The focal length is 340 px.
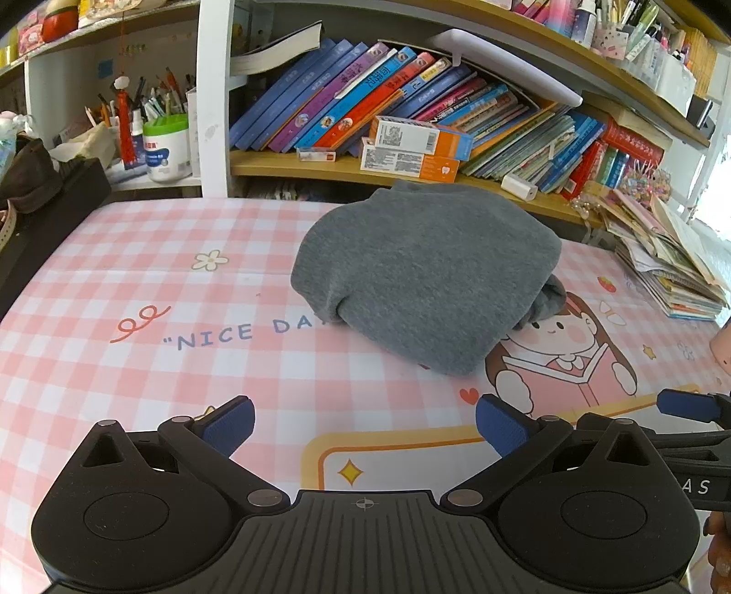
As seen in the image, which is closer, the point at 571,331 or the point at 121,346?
the point at 121,346

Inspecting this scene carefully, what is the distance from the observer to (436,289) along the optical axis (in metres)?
0.23

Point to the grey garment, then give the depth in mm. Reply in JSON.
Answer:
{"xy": [425, 274], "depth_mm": 225}

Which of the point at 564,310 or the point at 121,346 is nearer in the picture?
the point at 121,346

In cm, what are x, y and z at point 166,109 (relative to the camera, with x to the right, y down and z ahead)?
(-34.1, -35.2, 43.2)

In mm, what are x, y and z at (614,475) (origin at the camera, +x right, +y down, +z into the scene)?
(56, 36, 56)

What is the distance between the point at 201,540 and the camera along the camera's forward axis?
44 millimetres

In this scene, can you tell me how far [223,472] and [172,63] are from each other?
753 mm

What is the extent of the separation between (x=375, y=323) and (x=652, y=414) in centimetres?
30.9

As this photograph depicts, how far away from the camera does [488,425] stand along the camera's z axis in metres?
0.13

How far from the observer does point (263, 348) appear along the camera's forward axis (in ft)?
0.83

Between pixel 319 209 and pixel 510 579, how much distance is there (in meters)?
0.44

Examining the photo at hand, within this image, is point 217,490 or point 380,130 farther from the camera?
point 380,130

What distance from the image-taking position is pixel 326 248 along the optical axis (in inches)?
9.09

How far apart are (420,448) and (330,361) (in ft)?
0.30

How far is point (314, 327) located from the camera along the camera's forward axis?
0.913 feet

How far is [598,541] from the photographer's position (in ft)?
0.13

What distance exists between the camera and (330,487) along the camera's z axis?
18.4cm
